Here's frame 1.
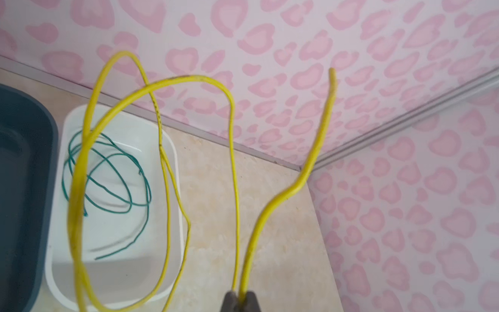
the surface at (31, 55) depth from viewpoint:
36.6 cm.
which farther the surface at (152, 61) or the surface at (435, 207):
The surface at (435, 207).
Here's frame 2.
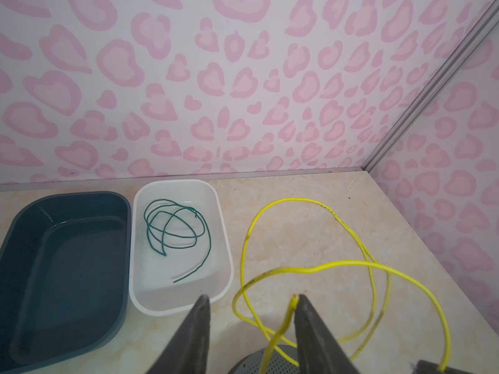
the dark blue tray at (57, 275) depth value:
35.5 cm.
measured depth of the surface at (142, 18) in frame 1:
36.4 cm.
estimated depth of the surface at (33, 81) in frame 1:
36.8 cm.
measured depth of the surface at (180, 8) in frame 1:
36.4 cm.
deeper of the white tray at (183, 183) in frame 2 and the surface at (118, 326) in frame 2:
The white tray at (183, 183) in frame 2.
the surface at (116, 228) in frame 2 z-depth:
42.4 cm.
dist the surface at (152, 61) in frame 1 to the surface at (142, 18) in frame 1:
7.2 cm.
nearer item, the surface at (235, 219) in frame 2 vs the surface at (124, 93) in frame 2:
The surface at (124, 93) in frame 2.
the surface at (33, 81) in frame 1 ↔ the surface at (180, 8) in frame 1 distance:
24.2 cm.
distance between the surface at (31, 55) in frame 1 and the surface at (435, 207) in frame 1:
95.7 cm.
